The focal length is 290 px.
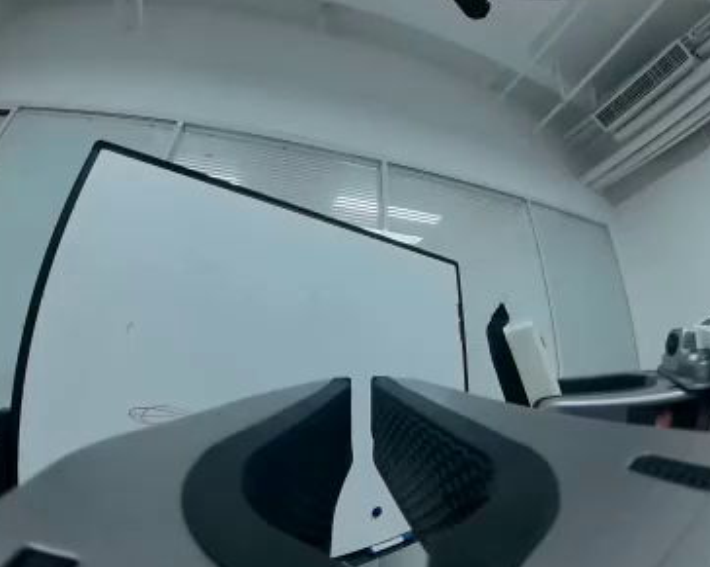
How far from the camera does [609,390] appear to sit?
0.649ft

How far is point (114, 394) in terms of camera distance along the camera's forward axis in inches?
17.26

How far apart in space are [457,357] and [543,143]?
2.20m

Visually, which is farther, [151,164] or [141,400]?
[151,164]

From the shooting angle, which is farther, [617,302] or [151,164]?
[617,302]

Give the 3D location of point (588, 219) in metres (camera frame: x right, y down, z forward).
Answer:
(1.928, -0.479, 2.006)

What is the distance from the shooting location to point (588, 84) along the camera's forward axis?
179.3 cm

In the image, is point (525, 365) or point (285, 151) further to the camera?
point (285, 151)

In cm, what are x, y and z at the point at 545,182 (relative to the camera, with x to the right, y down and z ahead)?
(145.5, -73.9, 191.2)

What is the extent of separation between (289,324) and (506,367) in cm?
53.1

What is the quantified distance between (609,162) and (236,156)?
2985 mm

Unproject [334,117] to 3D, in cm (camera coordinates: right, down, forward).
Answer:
(-11.8, -91.8, 146.9)

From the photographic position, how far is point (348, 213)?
4.554 ft

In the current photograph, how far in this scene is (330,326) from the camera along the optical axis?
28.75 inches

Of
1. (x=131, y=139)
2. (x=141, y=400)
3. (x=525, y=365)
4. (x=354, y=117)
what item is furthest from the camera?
(x=354, y=117)

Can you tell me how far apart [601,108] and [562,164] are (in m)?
0.59

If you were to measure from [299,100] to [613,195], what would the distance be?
118.51 inches

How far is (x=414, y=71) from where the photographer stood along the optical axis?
5.796 feet

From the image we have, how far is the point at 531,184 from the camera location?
184.5cm

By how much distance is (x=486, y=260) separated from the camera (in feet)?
5.04

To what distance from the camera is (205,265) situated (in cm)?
58.4

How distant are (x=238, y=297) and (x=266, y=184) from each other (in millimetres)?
875

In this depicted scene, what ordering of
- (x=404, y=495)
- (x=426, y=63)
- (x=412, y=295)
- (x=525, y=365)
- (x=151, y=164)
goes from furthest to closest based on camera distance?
(x=426, y=63), (x=412, y=295), (x=151, y=164), (x=525, y=365), (x=404, y=495)
